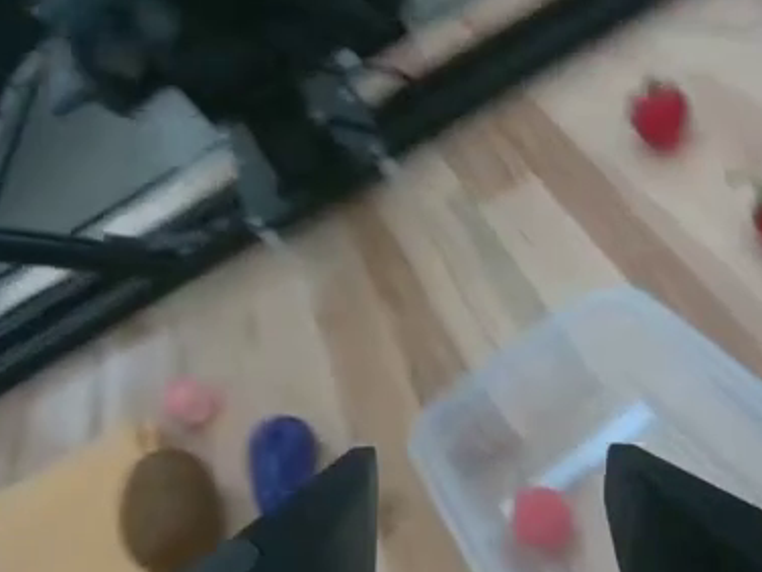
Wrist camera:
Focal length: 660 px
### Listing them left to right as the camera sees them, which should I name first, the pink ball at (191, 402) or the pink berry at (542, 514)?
The pink ball.

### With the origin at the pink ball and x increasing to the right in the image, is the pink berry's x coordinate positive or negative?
Positive.

